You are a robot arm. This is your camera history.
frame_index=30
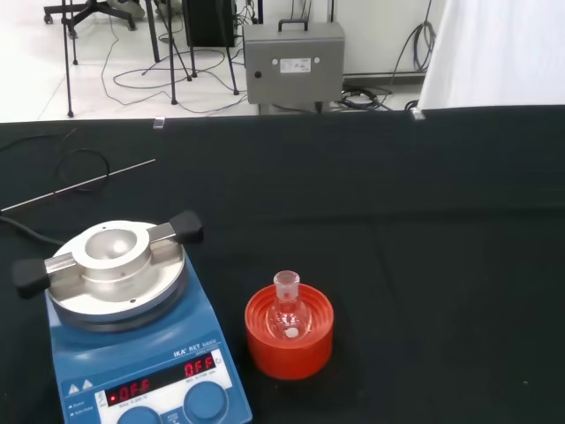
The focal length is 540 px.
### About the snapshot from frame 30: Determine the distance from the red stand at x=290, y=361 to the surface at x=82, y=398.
roughly 19.7 cm

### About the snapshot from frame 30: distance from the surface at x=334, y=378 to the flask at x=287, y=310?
roughly 8.7 cm

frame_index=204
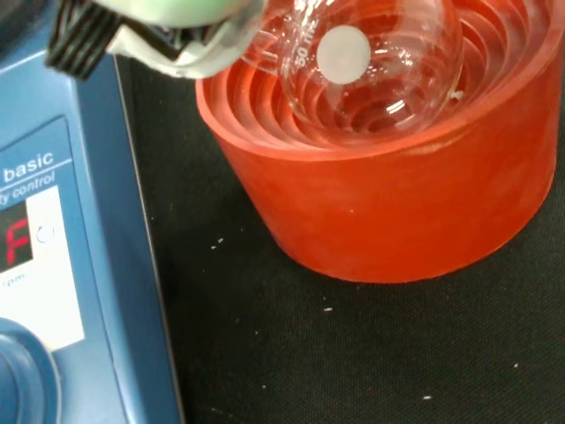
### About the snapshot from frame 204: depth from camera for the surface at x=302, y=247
roughly 14.6 cm

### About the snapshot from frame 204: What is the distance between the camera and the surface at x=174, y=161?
roughly 20.8 cm

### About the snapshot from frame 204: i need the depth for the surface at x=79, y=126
roughly 13.8 cm

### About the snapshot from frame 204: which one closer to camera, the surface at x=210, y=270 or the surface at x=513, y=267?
the surface at x=513, y=267

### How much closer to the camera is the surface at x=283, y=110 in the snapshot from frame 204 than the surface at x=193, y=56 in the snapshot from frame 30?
272.6 cm

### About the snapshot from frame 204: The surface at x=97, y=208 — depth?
roughly 12.7 cm

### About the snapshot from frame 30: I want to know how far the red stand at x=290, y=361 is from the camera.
roughly 54.8 cm

